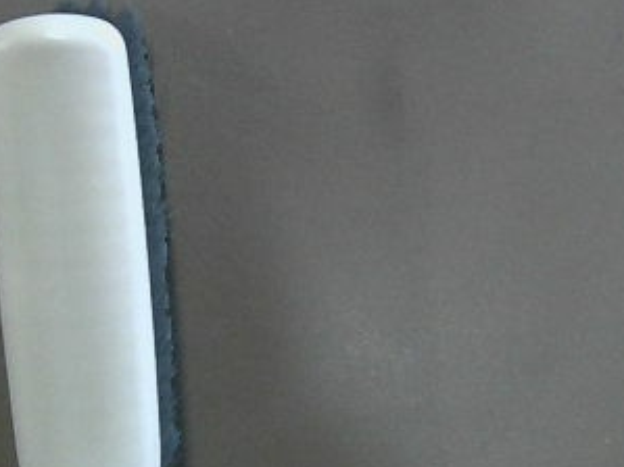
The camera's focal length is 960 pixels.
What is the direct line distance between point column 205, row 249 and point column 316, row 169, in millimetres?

43 millimetres

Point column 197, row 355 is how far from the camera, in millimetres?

314 millimetres

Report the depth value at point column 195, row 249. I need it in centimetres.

30.7 centimetres

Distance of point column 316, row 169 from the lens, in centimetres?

30.3 centimetres

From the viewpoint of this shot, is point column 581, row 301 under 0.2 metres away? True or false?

false

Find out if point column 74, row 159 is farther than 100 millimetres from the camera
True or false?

true

